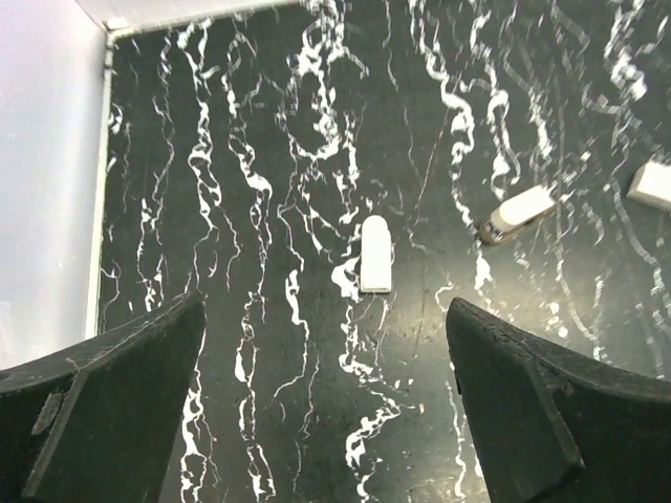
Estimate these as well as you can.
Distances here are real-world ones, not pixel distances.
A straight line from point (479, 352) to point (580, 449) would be 46mm long.
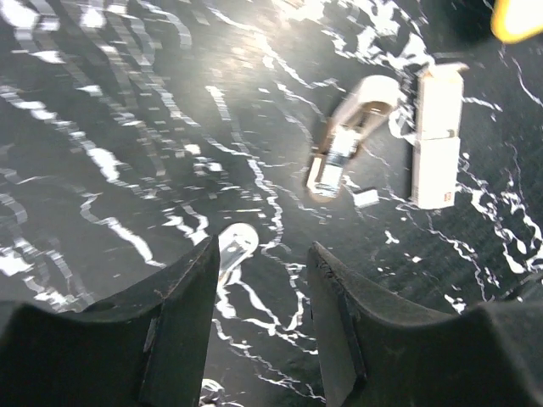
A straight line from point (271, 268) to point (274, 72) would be 161mm long.
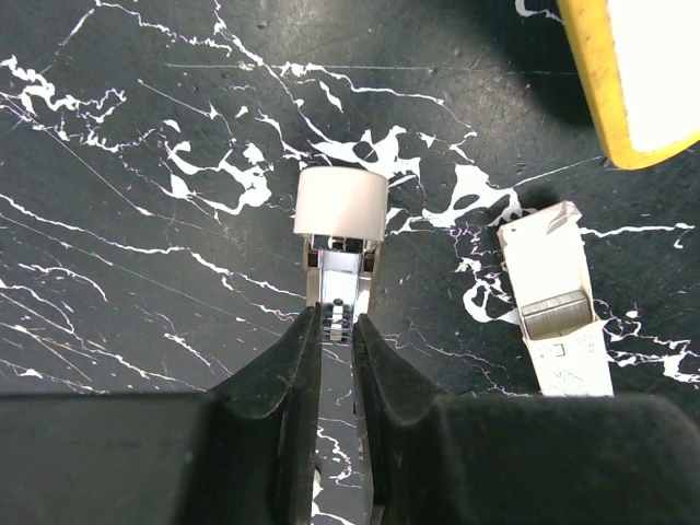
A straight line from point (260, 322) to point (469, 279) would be 96mm long.
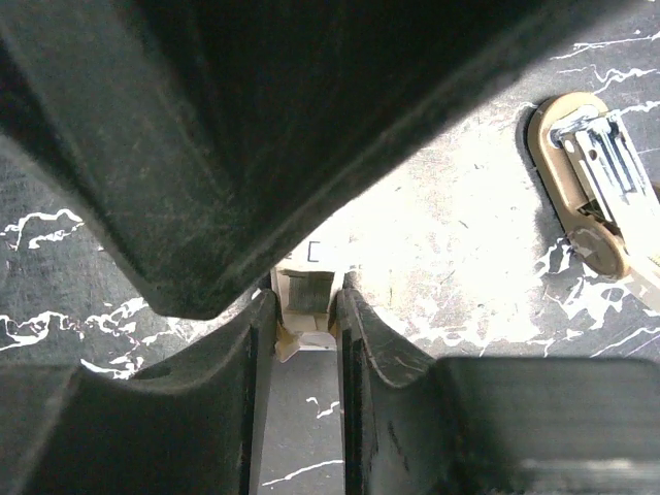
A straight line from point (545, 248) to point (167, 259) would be 144mm long.
